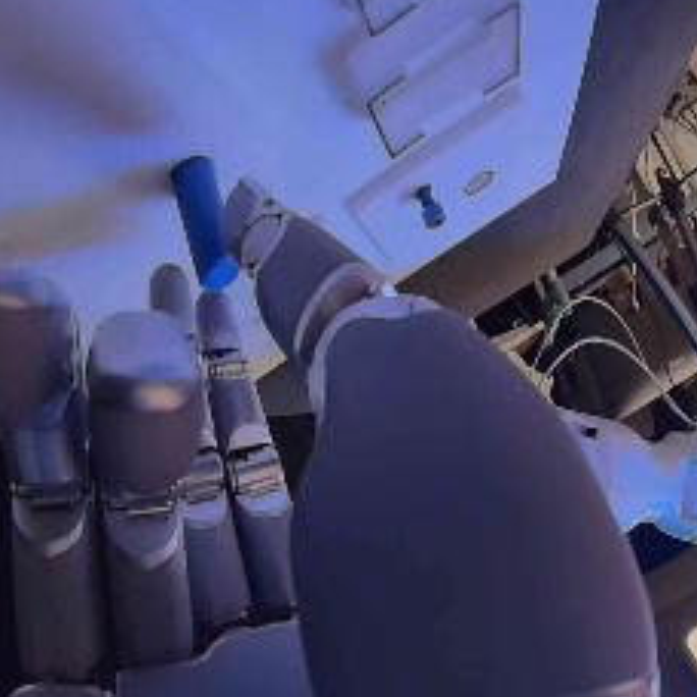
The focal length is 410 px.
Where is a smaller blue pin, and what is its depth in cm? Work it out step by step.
Pixel: (197, 181)
Endpoints: (188, 161), (222, 285)
Apparent span = √((222 - 188)² + (285 - 161)²) = 129 px
Real span ≈ 4.5 cm
Distance from the camera = focal length × real span / apparent span = 410 × 4.5 / 129 = 14.3 cm
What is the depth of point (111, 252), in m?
0.169
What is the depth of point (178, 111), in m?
0.127
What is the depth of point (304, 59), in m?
0.132
